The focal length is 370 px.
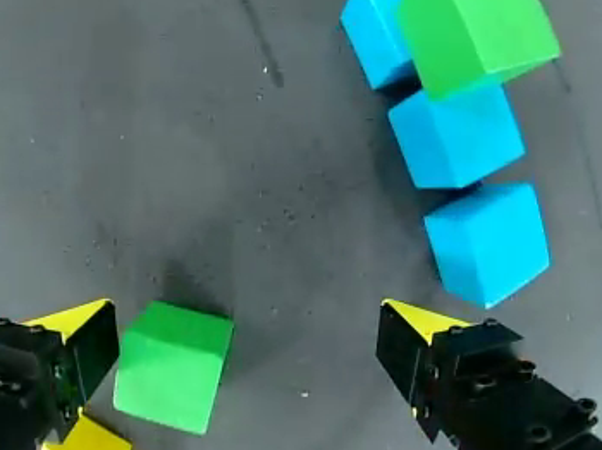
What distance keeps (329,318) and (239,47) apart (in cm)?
9.9

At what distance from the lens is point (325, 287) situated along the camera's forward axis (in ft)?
0.40

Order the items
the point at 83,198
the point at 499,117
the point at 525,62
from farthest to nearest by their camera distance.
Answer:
the point at 83,198
the point at 499,117
the point at 525,62

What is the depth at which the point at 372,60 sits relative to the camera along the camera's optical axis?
0.348ft

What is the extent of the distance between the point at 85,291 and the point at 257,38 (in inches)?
4.38

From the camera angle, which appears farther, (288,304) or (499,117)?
(288,304)

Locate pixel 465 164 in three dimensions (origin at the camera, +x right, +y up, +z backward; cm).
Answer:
(4.6, 1.6, -9.3)

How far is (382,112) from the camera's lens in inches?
4.69

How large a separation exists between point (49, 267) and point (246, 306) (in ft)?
0.25

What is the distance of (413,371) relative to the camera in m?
0.09

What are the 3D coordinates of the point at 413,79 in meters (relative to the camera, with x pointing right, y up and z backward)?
(0.039, 0.048, -0.112)

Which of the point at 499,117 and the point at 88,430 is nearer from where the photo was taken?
the point at 499,117

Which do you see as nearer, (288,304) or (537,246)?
(537,246)

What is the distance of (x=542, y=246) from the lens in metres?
0.10

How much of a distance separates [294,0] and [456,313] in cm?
13.1

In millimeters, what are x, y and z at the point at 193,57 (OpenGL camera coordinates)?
(-36, 58, -112)

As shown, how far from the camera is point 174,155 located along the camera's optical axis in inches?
4.51

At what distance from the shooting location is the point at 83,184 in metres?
0.11

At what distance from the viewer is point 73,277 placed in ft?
0.38

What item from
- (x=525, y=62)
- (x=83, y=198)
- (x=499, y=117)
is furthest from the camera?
(x=83, y=198)

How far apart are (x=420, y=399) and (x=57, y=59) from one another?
165mm

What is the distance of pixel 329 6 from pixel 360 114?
0.04 meters

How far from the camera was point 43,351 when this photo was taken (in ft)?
0.20
